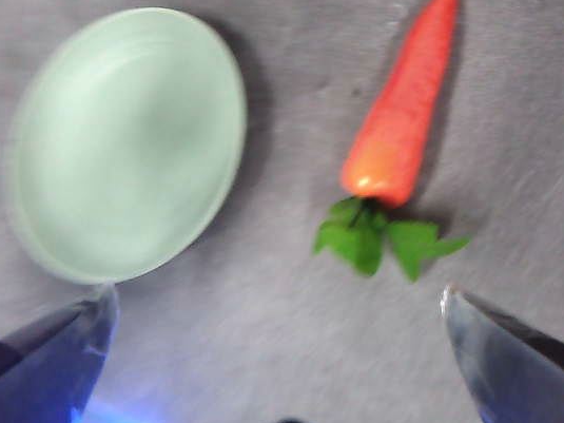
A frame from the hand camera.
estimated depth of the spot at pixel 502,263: 10.3 inches
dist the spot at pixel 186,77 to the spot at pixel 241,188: 4.0 inches
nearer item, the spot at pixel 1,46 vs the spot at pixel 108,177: The spot at pixel 108,177
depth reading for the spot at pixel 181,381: 12.6 inches
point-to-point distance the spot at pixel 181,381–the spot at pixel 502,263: 8.4 inches
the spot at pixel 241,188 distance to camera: 13.0 inches
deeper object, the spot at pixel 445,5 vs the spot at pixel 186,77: The spot at pixel 186,77
